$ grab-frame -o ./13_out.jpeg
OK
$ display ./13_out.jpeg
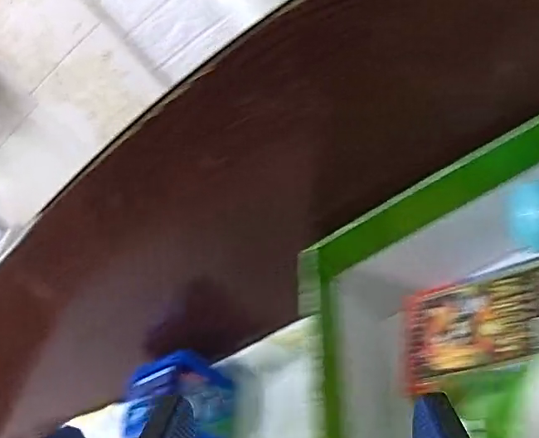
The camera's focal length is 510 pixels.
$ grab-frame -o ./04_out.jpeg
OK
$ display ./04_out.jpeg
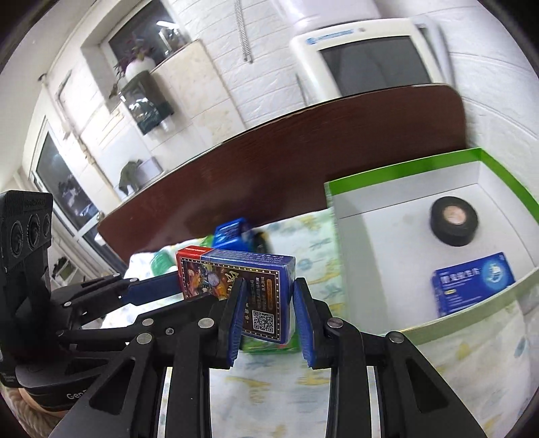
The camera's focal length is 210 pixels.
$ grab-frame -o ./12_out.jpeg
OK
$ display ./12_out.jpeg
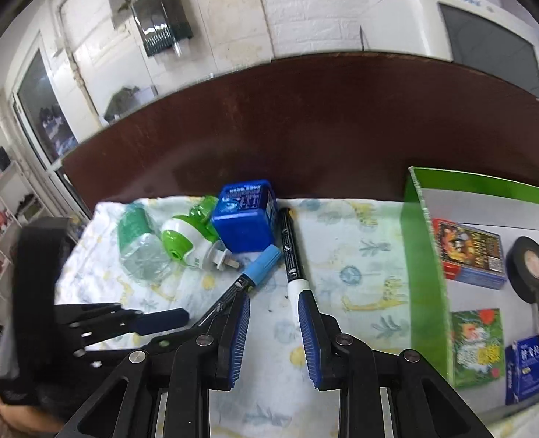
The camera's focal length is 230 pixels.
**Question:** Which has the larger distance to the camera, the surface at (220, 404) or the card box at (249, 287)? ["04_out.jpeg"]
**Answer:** The surface at (220, 404).

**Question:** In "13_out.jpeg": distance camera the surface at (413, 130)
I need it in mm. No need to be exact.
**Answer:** 239 mm.

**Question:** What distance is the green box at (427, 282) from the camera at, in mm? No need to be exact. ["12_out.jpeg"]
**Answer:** 122 mm.

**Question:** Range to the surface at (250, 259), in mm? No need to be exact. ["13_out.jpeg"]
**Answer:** 291 mm.

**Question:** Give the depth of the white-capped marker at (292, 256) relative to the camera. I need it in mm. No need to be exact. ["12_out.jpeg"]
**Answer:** 203 mm.

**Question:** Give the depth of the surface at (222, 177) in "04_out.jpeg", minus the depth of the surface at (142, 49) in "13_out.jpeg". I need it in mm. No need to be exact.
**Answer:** -461 mm.

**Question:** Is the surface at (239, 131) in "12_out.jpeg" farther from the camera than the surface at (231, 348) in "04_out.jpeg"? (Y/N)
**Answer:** Y.

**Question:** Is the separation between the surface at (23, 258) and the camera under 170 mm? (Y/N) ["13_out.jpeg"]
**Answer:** N.

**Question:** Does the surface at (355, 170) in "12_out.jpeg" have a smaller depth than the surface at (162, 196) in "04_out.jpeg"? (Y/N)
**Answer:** Y.

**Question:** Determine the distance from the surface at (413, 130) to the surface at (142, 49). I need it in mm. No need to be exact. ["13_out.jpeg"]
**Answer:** 629 mm.

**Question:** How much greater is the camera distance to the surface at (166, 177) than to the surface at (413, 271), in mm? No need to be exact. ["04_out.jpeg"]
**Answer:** 120 mm.

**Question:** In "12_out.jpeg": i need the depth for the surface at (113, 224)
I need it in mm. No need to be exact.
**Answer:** 369 mm.

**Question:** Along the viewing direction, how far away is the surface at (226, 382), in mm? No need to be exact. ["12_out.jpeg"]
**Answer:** 58 mm.

